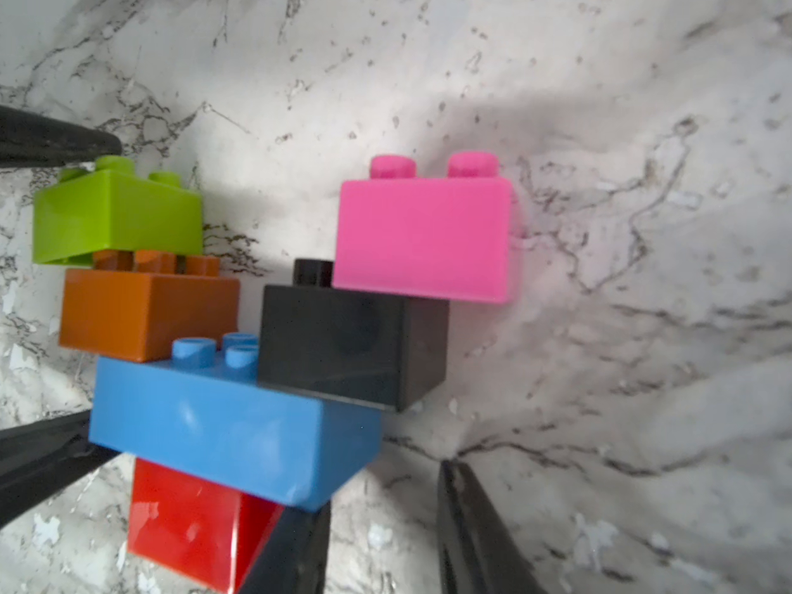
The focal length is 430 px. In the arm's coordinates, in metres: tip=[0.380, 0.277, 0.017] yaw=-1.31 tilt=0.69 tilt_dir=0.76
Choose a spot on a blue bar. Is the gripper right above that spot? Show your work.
Blue bar: at (225, 433)
Spot straight below the gripper: (392, 478)
Error right in the image ≈ -0.024 m
Error up in the image ≈ 0.015 m
Image right, in the arm's axes = (cos(yaw), sin(yaw)) = (cos(-1.31), sin(-1.31)) = (0.258, -0.966)
Image up, in the arm's axes = (-sin(yaw), cos(yaw)) = (0.966, 0.258)
Move = error right * image right + error up * image up = -0.024 * (0.258, -0.966) + 0.015 * (0.966, 0.258) = (0.008, 0.027) m
Goal = tip + move = (0.380, 0.277) + (0.008, 0.027) = (0.388, 0.304) m
Distance to move = sqrt(0.008^2 + 0.027^2) = 0.028 m
Lined up (within 0.02 m)? 0.028 >= 0.02, so no
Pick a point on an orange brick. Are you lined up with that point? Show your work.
Orange brick: at (139, 309)
Spot straight below the gripper: (392, 478)
Error right in the image ≈ -0.052 m
Error up in the image ≈ 0.038 m
Image right, in the arm's axes = (cos(yaw), sin(yaw)) = (cos(-1.31), sin(-1.31)) = (0.258, -0.966)
Image up, in the arm's axes = (-sin(yaw), cos(yaw)) = (0.966, 0.258)
Move = error right * image right + error up * image up = -0.052 * (0.258, -0.966) + 0.038 * (0.966, 0.258) = (0.023, 0.060) m
Goal = tip + move = (0.380, 0.277) + (0.023, 0.060) = (0.403, 0.337) m
Distance to move = sqrt(0.023^2 + 0.060^2) = 0.064 m
Lined up (within 0.02 m)? 0.064 >= 0.02, so no
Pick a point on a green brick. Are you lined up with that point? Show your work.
Green brick: at (113, 217)
Spot straight below the gripper: (392, 478)
Error right in the image ≈ -0.064 m
Error up in the image ≈ 0.059 m
Image right, in the arm's axes = (cos(yaw), sin(yaw)) = (cos(-1.31), sin(-1.31)) = (0.258, -0.966)
Image up, in the arm's axes = (-sin(yaw), cos(yaw)) = (0.966, 0.258)
Move = error right * image right + error up * image up = -0.064 * (0.258, -0.966) + 0.059 * (0.966, 0.258) = (0.040, 0.077) m
Goal = tip + move = (0.380, 0.277) + (0.040, 0.077) = (0.420, 0.354) m
Distance to move = sqrt(0.040^2 + 0.077^2) = 0.087 m
Lined up (within 0.02 m)? 0.087 >= 0.02, so no
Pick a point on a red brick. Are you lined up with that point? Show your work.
Red brick: at (192, 525)
Spot straight below the gripper: (392, 478)
Error right in the image ≈ -0.039 m
Error up in the image ≈ -0.006 m
Image right, in the arm's axes = (cos(yaw), sin(yaw)) = (cos(-1.31), sin(-1.31)) = (0.258, -0.966)
Image up, in the arm's axes = (-sin(yaw), cos(yaw)) = (0.966, 0.258)
Move = error right * image right + error up * image up = -0.039 * (0.258, -0.966) + (-0.006) * (0.966, 0.258) = (-0.016, 0.036) m
Goal = tip + move = (0.380, 0.277) + (-0.016, 0.036) = (0.364, 0.313) m
Distance to move = sqrt((-0.016)^2 + 0.036^2) = 0.039 m
Lined up (within 0.02 m)? 0.039 >= 0.02, so no
